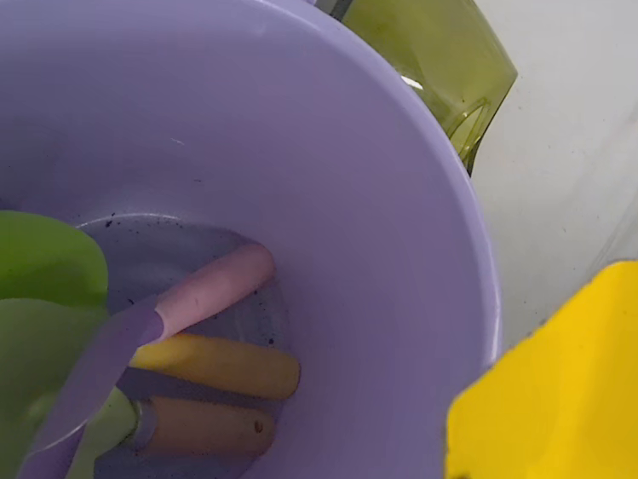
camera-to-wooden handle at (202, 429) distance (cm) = 28.9
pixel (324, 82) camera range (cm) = 22.7
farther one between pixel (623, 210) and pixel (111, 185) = pixel (623, 210)
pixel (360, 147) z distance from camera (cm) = 24.4
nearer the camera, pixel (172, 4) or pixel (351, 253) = pixel (172, 4)
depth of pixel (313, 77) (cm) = 22.7
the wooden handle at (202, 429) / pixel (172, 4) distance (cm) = 18.0
